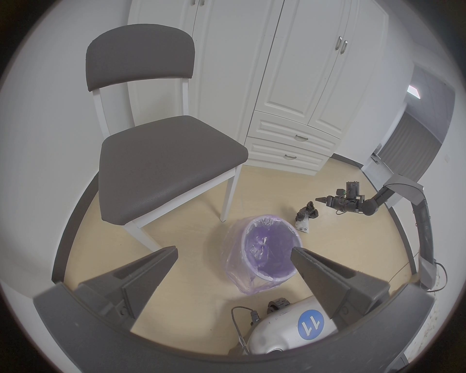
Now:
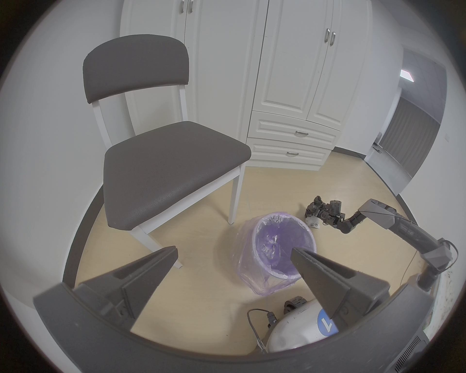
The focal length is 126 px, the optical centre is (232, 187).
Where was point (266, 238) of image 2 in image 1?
[255, 239]
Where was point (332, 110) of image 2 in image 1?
[335, 118]
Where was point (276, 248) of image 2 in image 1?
[265, 249]
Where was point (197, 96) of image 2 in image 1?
[200, 90]
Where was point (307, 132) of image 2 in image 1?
[307, 137]
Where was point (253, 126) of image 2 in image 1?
[253, 125]
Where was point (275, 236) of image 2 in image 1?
[265, 238]
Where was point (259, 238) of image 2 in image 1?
[249, 238]
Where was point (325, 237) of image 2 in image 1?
[313, 243]
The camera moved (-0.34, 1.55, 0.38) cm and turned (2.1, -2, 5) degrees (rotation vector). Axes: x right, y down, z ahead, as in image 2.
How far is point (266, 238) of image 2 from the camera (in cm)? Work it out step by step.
In image 1: (255, 239)
Lens distortion: small
Corrected for the turn = (255, 239) rotated by (-2.1, 2, -5) degrees = (265, 242)
Shift in y = 242 - 238 = 4 px, too small to triangulate
Depth ≈ 44.1 cm
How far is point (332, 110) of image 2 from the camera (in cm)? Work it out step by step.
In image 1: (335, 118)
Lens distortion: too large to triangulate
Depth ≈ 67.0 cm
